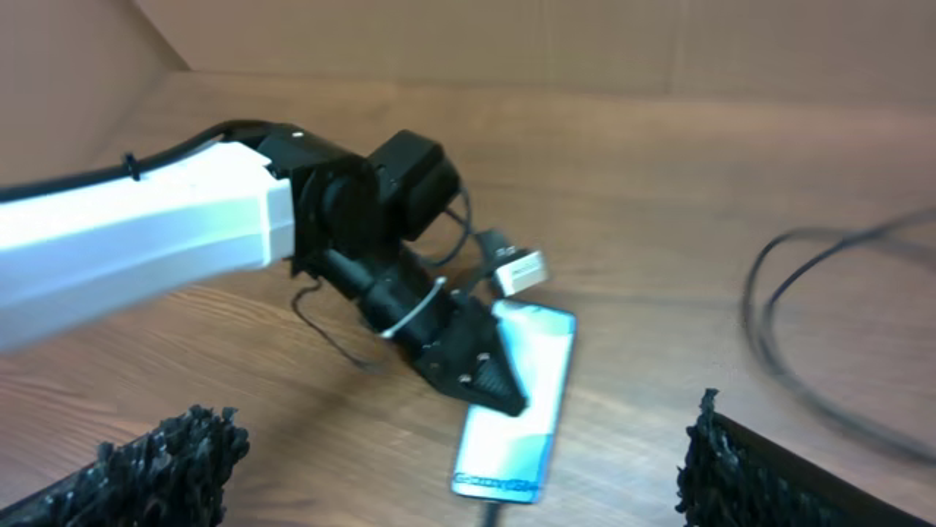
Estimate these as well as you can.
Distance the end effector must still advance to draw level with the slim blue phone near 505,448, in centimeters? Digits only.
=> 21
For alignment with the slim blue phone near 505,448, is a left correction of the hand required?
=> no
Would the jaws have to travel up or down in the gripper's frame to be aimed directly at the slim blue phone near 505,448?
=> down
